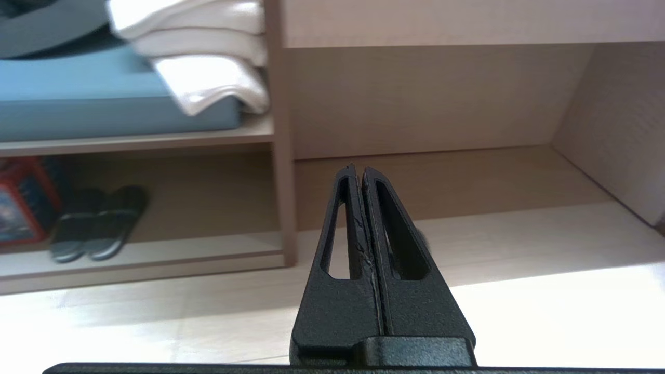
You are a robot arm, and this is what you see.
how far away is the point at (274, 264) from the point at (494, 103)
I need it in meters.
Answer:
A string stretched from the point at (494, 103) to the point at (274, 264) would measure 1.03 meters.
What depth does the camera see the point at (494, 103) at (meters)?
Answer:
From the lens, the point at (494, 103) is about 1.30 meters away.
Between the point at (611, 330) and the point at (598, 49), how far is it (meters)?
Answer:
The point at (611, 330) lies at a distance from the point at (598, 49) of about 0.99 meters.
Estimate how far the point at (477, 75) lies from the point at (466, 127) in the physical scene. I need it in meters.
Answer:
The real-world distance between the point at (466, 127) and the point at (477, 75) is approximately 0.21 meters.
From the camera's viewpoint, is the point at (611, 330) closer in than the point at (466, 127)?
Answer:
Yes.
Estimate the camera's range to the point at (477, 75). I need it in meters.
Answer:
Seen from the camera, the point at (477, 75) lies at a depth of 1.22 meters.
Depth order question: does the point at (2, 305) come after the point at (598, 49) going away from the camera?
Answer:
No.
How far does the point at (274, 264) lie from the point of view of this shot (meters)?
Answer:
The point at (274, 264) lies at roughly 0.93 meters from the camera.
